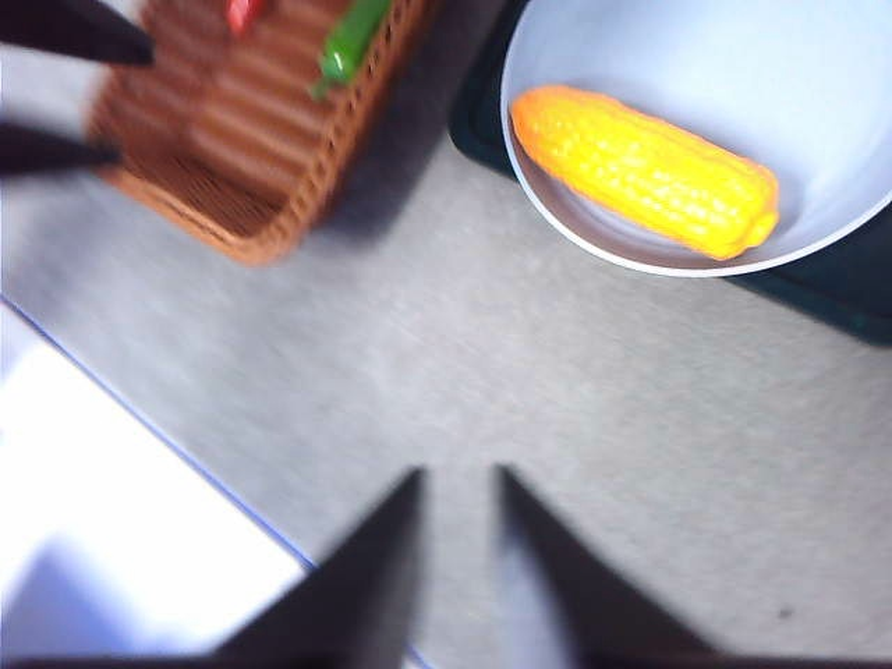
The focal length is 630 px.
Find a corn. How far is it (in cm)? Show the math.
Position in the image: (650, 169)
Edges: (512, 109), (773, 229)
Apparent span = sqrt((773 - 512)^2 + (229 - 109)^2) = 287 px
Physical span: about 13.7 cm
Distance = focal length * physical span / apparent span = 630 * 13.7 / 287 = 30.1 cm
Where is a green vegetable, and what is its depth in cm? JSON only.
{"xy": [351, 35], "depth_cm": 35.6}
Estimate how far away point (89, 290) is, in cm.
46.4
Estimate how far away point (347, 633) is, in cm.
6.8
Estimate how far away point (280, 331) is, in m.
0.40
